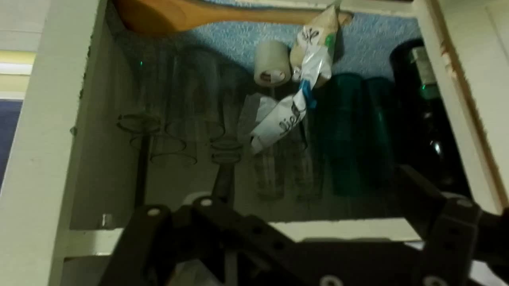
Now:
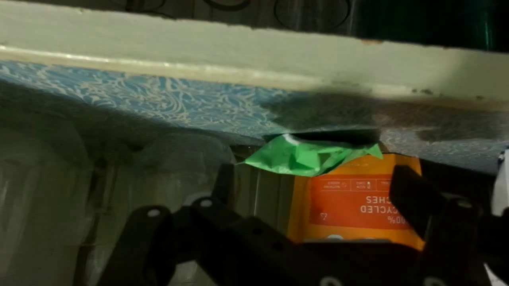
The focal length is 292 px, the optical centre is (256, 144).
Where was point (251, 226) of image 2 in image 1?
on the gripper
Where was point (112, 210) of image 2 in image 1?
out of view
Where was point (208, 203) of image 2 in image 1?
on the gripper
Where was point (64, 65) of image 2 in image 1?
hidden
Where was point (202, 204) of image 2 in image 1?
on the gripper
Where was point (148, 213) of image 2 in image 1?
on the gripper
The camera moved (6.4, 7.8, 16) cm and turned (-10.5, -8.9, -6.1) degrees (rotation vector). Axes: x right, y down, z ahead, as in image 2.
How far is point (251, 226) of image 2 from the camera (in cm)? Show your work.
Match in image 1: it moves with the camera, so can't triangulate
Estimated depth ≈ 9.3 cm
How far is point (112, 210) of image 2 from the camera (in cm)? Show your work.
Match in image 1: out of view, so can't triangulate
Estimated depth ≈ 37.2 cm
